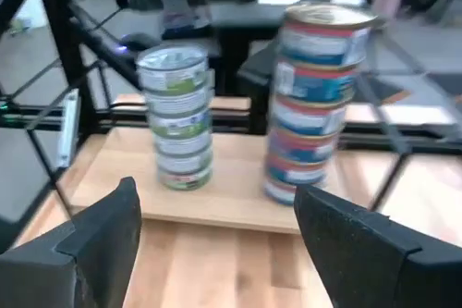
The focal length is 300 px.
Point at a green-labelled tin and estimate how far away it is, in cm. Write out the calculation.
Position in the image: (182, 128)
Edges: (150, 127), (211, 121)
Span in the image = sqrt((211 - 150)^2 + (127 - 121)^2) = 61 px
Real span ≈ 7.9 cm
Depth = focal length * real span / span in the image = 300 * 7.9 / 61 = 38.9 cm
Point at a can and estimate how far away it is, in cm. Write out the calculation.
Position in the image: (172, 66)
Edges: (138, 70), (207, 70)
Span in the image = 207 - 138 = 69 px
Real span ≈ 8.0 cm
Depth = focal length * real span / span in the image = 300 * 8.0 / 69 = 34.8 cm
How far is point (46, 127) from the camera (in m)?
0.66
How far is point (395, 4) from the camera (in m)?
3.75
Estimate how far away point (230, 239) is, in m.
0.43
